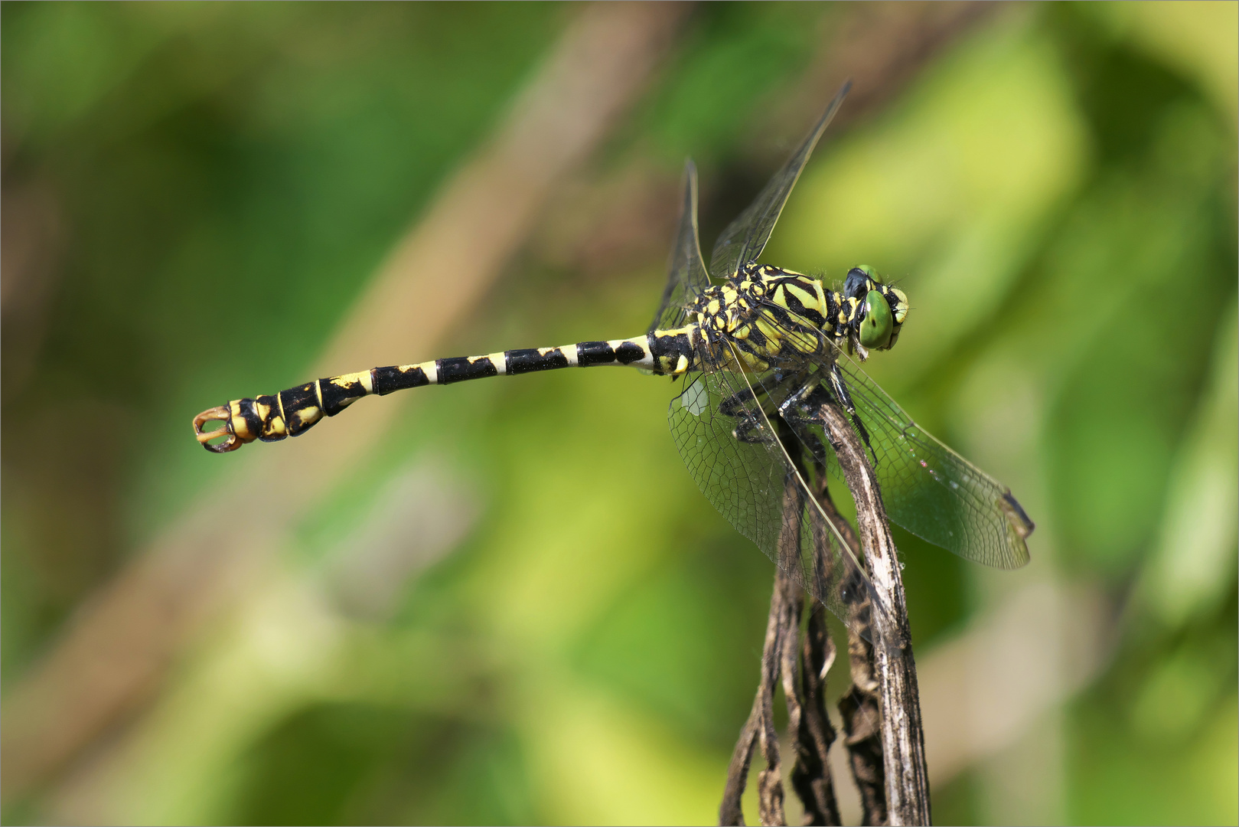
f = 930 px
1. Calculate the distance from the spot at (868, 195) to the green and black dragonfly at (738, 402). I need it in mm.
Around 37 mm.
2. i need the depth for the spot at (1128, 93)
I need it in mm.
Approximately 75 mm.
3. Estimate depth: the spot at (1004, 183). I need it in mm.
It's 78 mm away.
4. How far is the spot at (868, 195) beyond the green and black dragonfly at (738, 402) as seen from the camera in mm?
27 mm behind.
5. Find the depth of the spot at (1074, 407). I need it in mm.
Around 80 mm.
